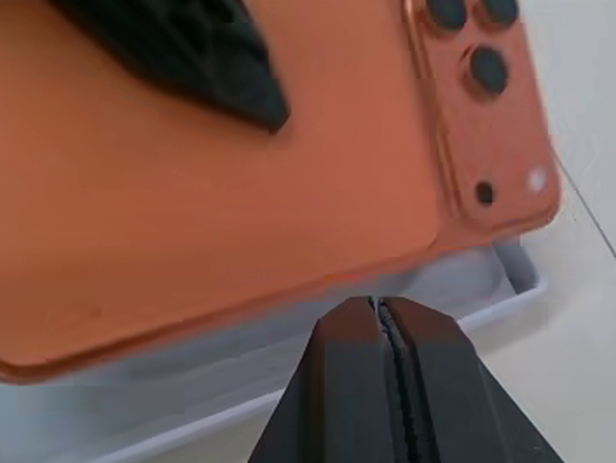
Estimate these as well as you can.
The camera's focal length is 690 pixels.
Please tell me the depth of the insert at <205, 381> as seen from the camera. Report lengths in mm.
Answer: 185
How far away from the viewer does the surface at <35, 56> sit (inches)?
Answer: 5.2
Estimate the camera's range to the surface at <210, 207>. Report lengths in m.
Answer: 0.145
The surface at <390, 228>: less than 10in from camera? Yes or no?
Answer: Yes.
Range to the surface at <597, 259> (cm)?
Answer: 27.1
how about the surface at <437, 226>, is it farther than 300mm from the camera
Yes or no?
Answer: No.
